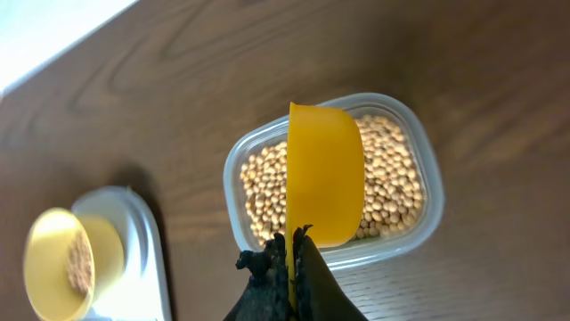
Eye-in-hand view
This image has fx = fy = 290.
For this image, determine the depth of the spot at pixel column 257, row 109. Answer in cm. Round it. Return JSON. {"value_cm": 33}
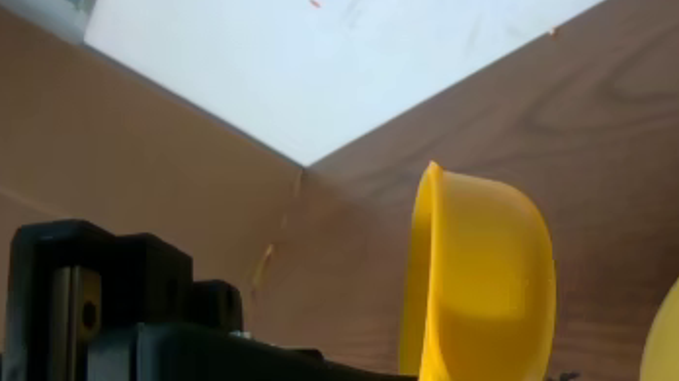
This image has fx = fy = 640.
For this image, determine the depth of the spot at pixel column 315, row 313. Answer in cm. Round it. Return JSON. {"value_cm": 69}
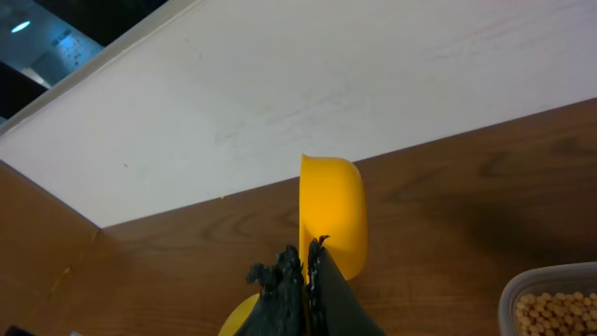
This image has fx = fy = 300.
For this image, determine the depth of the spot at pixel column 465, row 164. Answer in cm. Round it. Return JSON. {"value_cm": 45}
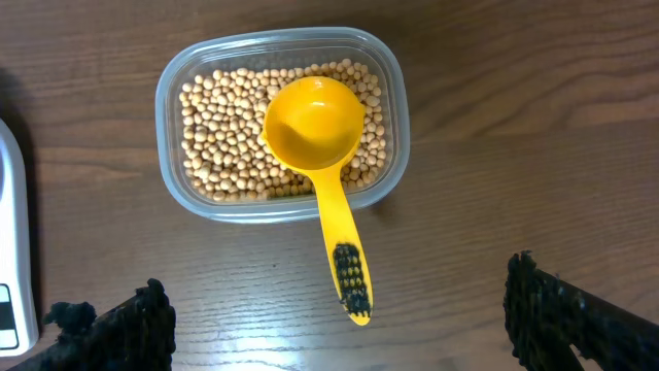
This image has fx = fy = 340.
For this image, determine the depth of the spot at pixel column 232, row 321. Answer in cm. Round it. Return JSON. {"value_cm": 28}
